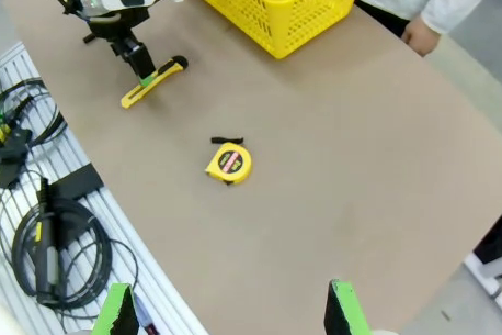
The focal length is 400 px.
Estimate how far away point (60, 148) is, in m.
0.91
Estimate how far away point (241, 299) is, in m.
0.56
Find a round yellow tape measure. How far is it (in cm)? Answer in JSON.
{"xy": [230, 165], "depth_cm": 62.4}
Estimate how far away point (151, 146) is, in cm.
69.7
